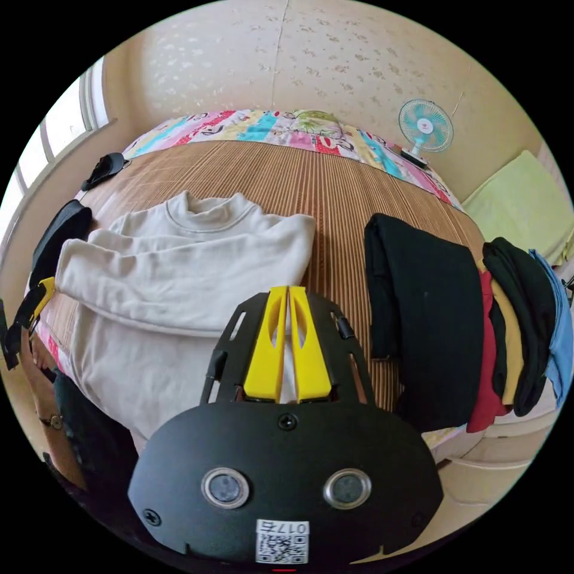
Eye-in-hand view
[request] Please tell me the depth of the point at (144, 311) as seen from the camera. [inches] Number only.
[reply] 7.2
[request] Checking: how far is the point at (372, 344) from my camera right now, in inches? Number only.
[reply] 8.7
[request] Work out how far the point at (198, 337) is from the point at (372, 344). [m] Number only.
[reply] 0.242
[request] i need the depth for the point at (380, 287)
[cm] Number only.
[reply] 24.4
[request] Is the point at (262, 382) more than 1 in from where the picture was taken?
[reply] Yes
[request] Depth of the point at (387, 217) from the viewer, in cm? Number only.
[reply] 25.1
